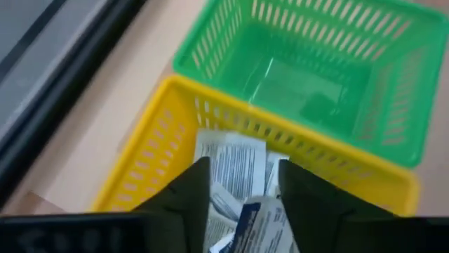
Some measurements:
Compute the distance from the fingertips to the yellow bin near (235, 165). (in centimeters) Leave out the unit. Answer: 4.4
